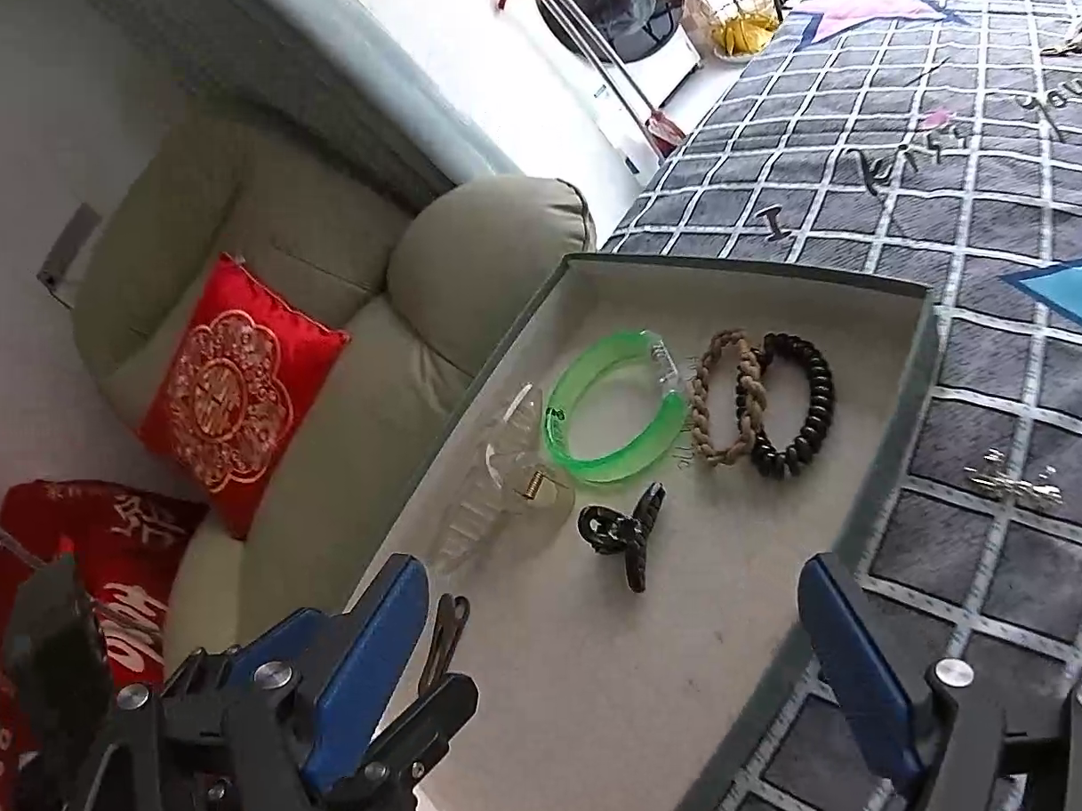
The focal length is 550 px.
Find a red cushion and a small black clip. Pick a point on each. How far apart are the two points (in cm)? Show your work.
Red cushion: at (252, 362), depth ≈ 78.2 cm
Small black clip: at (608, 531), depth ≈ 21.4 cm
Difference in the image plane ≈ 62.0 cm
Depth difference = 78.2 − 21.4 = 56.8 cm
Distance = √(difference in the image plane² + depth difference²) = √(62.0² + 56.8²) = 84.1 cm
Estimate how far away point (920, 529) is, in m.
0.16
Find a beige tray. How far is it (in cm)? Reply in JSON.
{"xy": [623, 707], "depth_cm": 18.5}
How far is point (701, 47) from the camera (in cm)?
170.3
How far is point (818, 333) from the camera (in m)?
0.21
